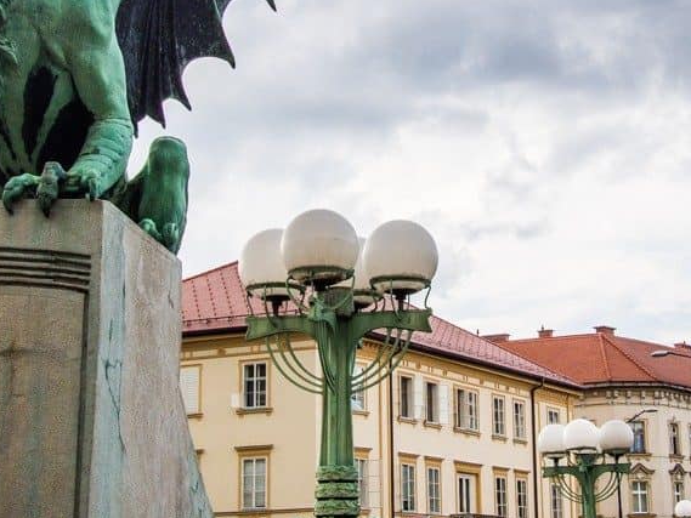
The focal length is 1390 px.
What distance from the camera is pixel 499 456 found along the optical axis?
48.2 m

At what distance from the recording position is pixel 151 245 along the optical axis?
4151 mm

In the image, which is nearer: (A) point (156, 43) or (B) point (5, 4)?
(B) point (5, 4)

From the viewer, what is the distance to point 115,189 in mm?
4591

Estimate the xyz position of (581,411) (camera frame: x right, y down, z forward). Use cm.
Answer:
(1020, 662, 5992)

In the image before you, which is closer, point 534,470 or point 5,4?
point 5,4

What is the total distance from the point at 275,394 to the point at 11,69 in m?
34.5

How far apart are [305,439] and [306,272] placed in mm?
29510

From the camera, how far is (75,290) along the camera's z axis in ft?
12.0

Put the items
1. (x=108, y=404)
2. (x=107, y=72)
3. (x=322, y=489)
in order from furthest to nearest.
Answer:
(x=322, y=489), (x=107, y=72), (x=108, y=404)

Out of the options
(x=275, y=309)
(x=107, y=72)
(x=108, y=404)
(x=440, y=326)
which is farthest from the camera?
(x=440, y=326)

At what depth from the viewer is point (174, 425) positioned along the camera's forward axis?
4250 millimetres

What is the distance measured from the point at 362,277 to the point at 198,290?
33.0m

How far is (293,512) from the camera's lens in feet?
123

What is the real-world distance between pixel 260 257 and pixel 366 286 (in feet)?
3.09

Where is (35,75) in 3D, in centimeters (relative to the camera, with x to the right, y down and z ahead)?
(-95, -57, 431)

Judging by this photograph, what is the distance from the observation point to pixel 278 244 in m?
9.61

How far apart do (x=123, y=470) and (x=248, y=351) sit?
35330 mm

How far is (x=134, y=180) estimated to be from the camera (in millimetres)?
4645

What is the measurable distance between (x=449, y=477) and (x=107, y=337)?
1650 inches

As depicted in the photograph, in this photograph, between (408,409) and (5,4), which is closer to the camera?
(5,4)

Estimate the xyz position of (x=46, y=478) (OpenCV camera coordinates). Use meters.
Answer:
(-0.74, 0.54, 3.51)

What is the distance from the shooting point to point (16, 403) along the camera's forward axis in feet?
11.7
